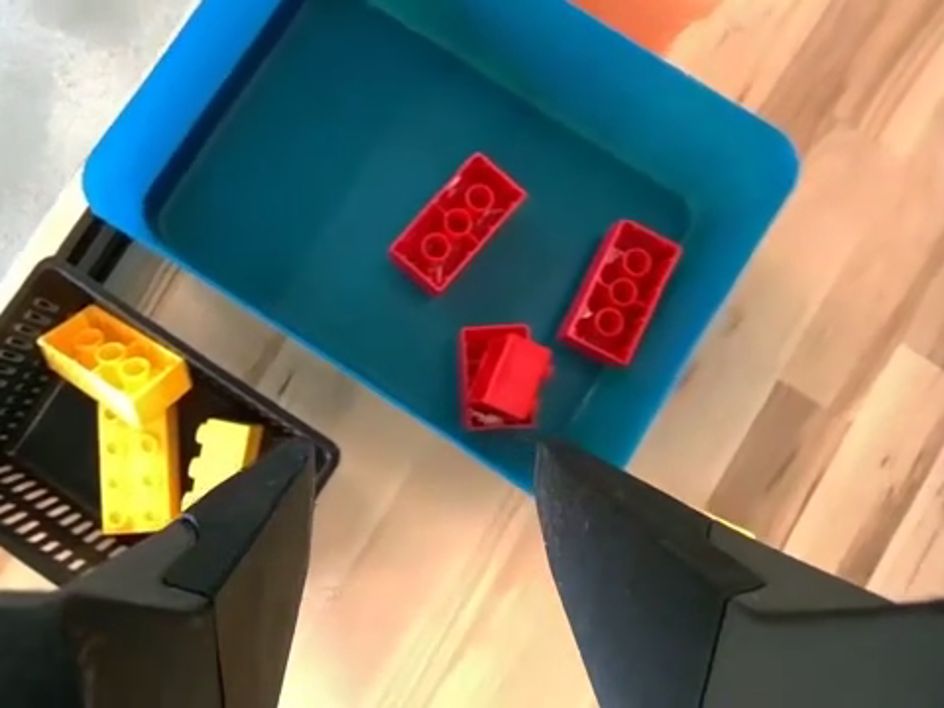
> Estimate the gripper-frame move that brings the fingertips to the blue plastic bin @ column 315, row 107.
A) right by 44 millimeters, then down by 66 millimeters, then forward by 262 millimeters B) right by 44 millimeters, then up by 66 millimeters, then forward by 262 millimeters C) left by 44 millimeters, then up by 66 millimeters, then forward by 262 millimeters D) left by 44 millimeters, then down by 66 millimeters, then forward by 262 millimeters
C)
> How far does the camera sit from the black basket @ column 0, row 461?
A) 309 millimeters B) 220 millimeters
A)
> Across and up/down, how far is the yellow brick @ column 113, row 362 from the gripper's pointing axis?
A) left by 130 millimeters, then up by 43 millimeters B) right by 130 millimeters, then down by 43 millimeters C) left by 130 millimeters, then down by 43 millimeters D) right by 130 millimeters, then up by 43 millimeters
C)
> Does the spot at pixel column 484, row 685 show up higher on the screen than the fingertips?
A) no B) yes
A)
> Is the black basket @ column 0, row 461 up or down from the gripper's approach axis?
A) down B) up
A)
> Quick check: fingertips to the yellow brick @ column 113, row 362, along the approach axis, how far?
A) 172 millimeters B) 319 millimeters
A)
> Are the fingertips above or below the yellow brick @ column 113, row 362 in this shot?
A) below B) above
A)
